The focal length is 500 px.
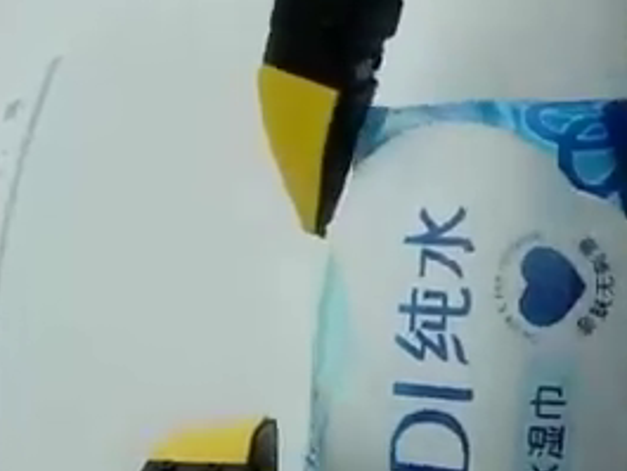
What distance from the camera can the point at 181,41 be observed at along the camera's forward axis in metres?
0.259

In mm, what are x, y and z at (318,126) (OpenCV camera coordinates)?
(1, -24, 112)

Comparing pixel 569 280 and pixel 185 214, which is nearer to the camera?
pixel 569 280

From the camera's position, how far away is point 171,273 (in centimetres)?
21.5

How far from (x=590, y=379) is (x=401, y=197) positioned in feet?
0.187

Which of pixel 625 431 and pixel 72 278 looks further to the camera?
pixel 72 278

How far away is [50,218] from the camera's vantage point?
0.259 m

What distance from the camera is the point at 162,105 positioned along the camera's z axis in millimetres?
248

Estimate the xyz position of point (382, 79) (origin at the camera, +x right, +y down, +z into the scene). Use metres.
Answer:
(0.027, -0.066, 0.203)

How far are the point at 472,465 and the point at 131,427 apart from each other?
163 millimetres

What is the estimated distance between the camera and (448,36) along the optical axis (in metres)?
0.198

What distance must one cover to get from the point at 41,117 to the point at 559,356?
1.069 feet

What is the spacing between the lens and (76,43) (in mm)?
305

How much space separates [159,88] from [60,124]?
8.3 centimetres

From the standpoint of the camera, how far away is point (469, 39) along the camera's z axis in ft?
0.636

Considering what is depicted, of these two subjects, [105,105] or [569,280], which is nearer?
[569,280]

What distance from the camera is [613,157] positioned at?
101 millimetres

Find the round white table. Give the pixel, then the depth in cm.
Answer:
(100, 173), 25.1 cm
